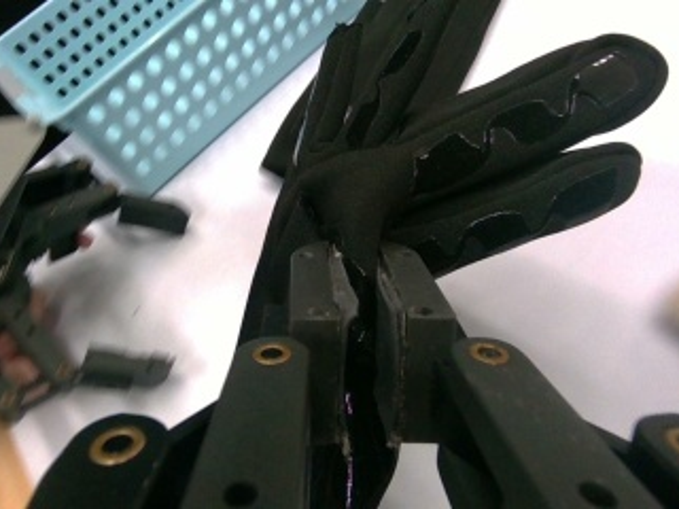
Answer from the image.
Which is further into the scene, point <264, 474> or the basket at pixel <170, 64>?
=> The basket at pixel <170, 64>
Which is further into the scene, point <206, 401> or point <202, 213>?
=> Point <202, 213>
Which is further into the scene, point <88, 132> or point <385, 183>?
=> Point <88, 132>
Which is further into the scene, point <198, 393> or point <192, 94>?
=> Point <192, 94>
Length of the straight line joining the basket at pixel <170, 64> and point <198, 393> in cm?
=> 19 cm
